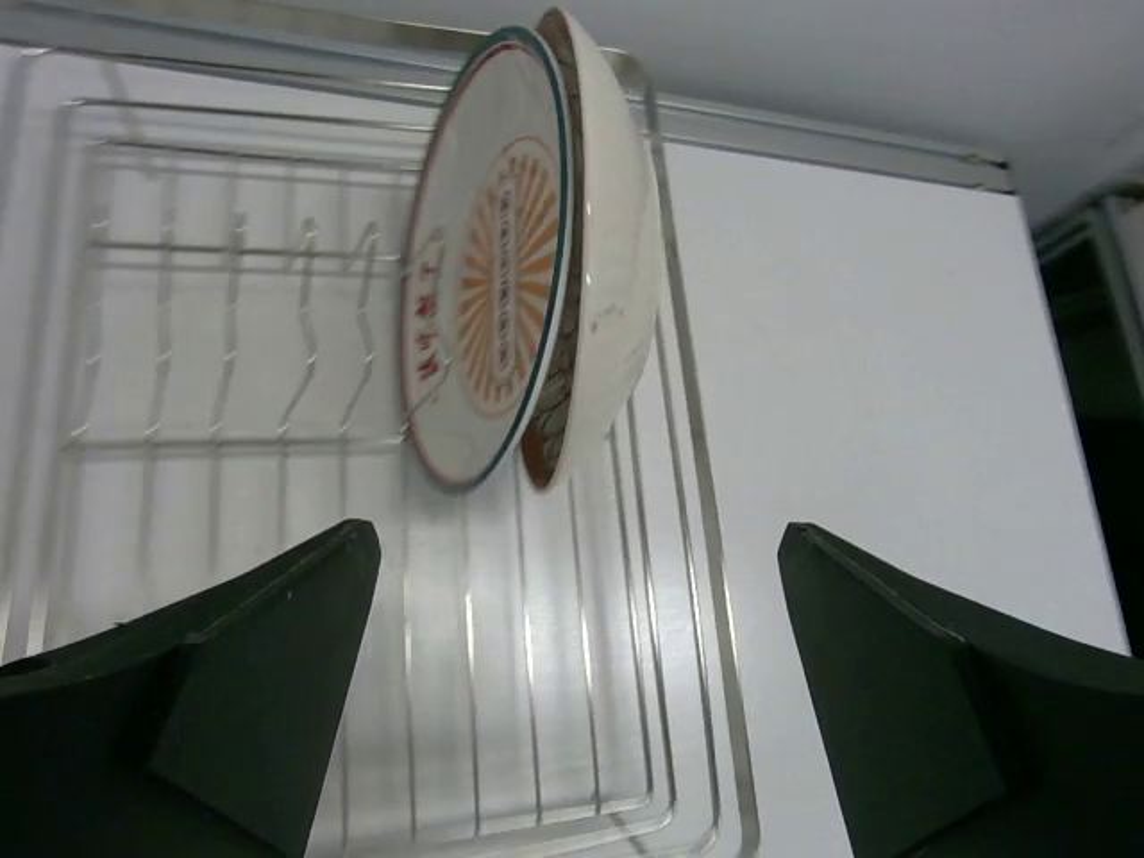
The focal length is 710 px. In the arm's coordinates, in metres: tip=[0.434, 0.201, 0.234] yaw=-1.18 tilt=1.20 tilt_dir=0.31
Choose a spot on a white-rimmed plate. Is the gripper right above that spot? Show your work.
White-rimmed plate: at (490, 222)
Where the gripper would land: (473, 626)
Offset right in the image ≈ -0.011 m (measured parallel to the ground, though from here the point appears right of the landing spot)
Offset up in the image ≈ 0.161 m
Image right, in the arm's axes = (cos(yaw), sin(yaw)) = (cos(-1.18), sin(-1.18)) = (0.381, -0.925)
Image up, in the arm's axes = (-sin(yaw), cos(yaw)) = (0.925, 0.381)
Move = offset right · image right + offset up · image up = -0.011 · (0.381, -0.925) + 0.161 · (0.925, 0.381) = (0.145, 0.072) m
Target = tip + move = (0.434, 0.201) + (0.145, 0.072) = (0.579, 0.273) m
Length of the move = √(0.145² + 0.072²) = 0.162 m
Lined up (within 0.02 m)? 0.162 ≥ 0.02, so no
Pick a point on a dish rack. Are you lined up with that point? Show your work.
Dish rack: at (204, 215)
Where the gripper would land: (473, 626)
Offset right in the image ≈ -0.167 m
Offset up in the image ≈ 0.225 m
Image right, in the arm's axes = (cos(yaw), sin(yaw)) = (cos(-1.18), sin(-1.18)) = (0.381, -0.925)
Image up, in the arm's axes = (-sin(yaw), cos(yaw)) = (0.925, 0.381)
Move = offset right · image right + offset up · image up = -0.167 · (0.381, -0.925) + 0.225 · (0.925, 0.381) = (0.144, 0.240) m
Target = tip + move = (0.434, 0.201) + (0.144, 0.240) = (0.578, 0.441) m
Length of the move = √(0.144² + 0.240²) = 0.280 m
Lined up (within 0.02 m)? 0.280 ≥ 0.02, so no
